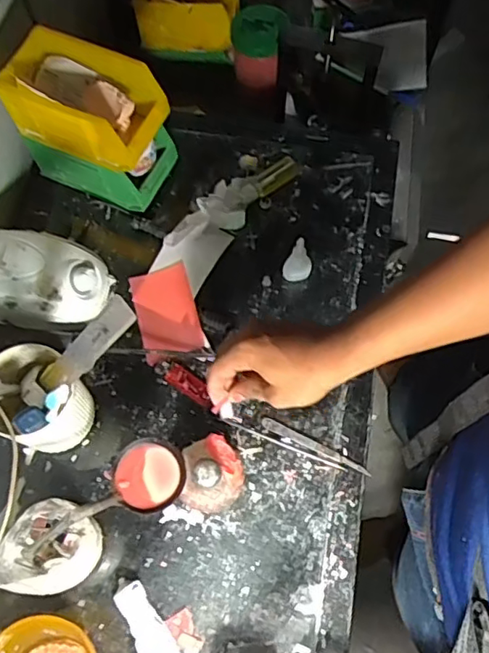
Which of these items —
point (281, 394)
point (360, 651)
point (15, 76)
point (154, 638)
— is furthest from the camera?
point (360, 651)

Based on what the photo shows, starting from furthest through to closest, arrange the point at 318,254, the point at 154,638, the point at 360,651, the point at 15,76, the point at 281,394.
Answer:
the point at 360,651 > the point at 318,254 > the point at 15,76 > the point at 154,638 > the point at 281,394

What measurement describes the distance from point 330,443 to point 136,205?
39.2 cm

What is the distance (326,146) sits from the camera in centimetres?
80.1

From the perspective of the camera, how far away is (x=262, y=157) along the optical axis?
2.617ft

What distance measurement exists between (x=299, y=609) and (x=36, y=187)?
63.0cm

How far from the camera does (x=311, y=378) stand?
1.604ft

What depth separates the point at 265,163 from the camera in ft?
2.616

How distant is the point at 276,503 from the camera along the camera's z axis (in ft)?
2.066

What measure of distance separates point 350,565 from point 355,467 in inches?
4.10

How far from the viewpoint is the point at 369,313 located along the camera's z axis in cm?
47.5

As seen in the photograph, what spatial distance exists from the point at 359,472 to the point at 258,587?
0.544ft

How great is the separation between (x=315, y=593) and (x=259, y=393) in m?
0.236

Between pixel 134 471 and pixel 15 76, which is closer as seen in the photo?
pixel 134 471

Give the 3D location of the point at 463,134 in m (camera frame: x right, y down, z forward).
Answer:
(0.598, -0.525, 1.563)

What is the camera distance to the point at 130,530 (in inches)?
24.64

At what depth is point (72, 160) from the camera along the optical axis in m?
0.724

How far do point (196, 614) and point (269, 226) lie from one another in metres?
0.469

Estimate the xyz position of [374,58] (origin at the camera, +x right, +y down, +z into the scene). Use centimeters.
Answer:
(19.5, -40.0, 86.0)

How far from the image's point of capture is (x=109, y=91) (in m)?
0.668

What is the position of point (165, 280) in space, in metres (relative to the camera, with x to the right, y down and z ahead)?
(-0.100, -0.058, 0.719)

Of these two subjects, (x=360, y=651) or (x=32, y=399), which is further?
(x=360, y=651)

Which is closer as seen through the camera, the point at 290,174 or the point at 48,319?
the point at 48,319
